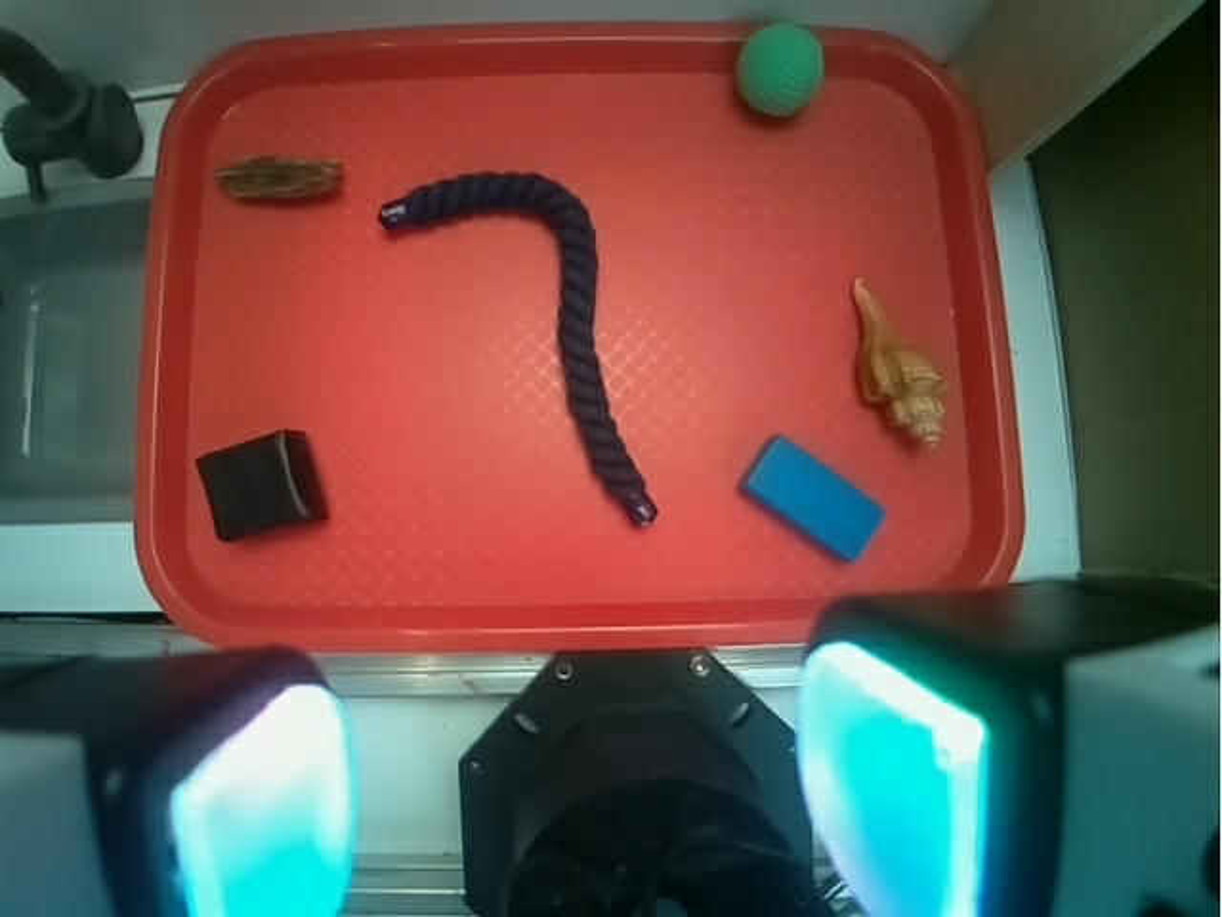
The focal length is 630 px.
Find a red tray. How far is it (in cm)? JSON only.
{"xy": [478, 574], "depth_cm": 28.3}
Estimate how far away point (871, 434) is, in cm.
29.0
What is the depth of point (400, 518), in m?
0.285
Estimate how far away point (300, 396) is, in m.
0.290
